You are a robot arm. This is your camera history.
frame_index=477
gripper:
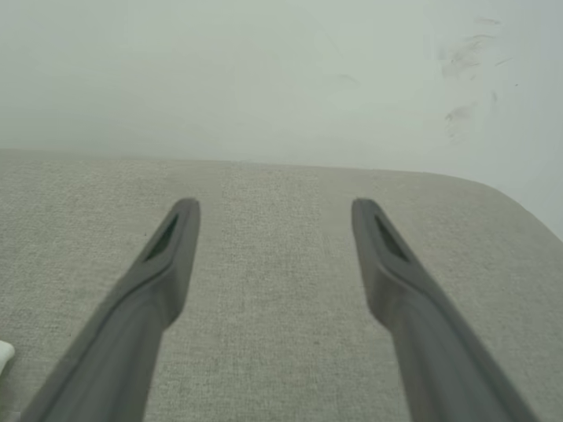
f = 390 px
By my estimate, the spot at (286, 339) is 24 centimeters from the camera.
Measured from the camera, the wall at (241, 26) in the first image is 54 centimeters away.
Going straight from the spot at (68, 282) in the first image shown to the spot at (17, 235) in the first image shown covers 7 centimeters.
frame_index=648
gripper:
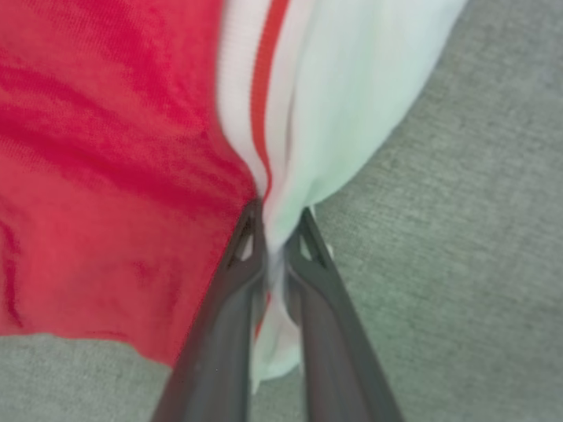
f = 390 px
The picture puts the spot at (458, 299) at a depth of 11 centimeters.
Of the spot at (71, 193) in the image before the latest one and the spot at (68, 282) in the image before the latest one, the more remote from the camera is the spot at (71, 193) in the image before the latest one.
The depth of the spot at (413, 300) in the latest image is 11 centimeters.
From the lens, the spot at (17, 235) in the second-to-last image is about 29 centimeters away.
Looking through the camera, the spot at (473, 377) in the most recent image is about 11 centimeters away.
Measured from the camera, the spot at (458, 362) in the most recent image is 11 centimeters away.
